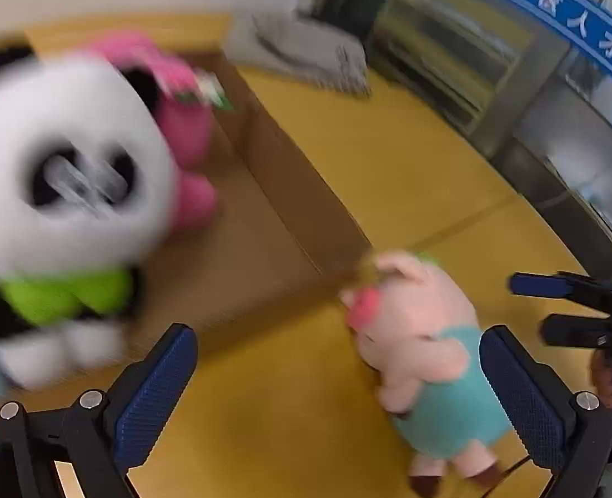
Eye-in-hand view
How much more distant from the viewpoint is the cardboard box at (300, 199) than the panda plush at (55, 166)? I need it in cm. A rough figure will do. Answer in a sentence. The cardboard box at (300, 199) is 19 centimeters farther back.
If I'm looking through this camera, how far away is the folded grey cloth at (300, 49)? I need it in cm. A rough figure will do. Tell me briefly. Estimated at 58 centimeters.
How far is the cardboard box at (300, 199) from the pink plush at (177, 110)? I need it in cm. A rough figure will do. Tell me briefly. Roughly 14 centimeters in a straight line.
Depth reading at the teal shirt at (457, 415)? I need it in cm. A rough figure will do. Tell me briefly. 19 centimeters from the camera.
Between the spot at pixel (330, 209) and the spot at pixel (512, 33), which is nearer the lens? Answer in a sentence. The spot at pixel (330, 209) is in front.
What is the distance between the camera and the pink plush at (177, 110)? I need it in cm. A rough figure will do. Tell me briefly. 25 centimeters or so.
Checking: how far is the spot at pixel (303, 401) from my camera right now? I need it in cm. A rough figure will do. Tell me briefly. Roughly 24 centimeters from the viewpoint.
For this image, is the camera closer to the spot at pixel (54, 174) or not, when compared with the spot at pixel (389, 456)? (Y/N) Y.
